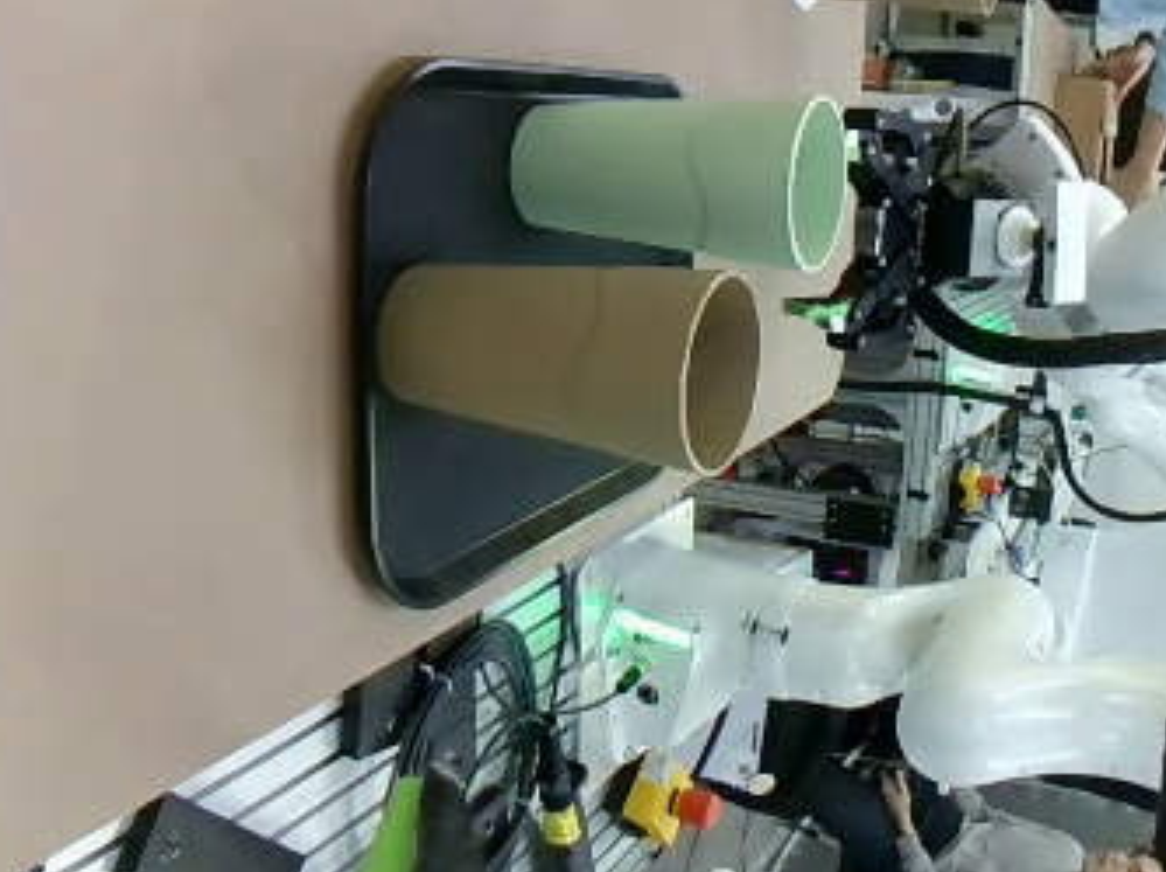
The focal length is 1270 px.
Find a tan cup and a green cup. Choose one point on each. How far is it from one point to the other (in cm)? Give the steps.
Tan cup: pixel (614, 362), depth ≈ 50.0 cm
Green cup: pixel (730, 180), depth ≈ 58.4 cm
Gap across the image ≈ 9.8 cm
Depth gap = 58.4 − 50.0 = 8.4 cm
Straight-line distance = √(gap across the image² + depth gap²) = √(9.8² + 8.4²) = 12.9 cm
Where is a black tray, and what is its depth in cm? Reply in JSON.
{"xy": [460, 495], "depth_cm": 64.0}
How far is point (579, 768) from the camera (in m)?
1.063
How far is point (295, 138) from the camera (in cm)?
49.1
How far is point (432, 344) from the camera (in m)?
0.541
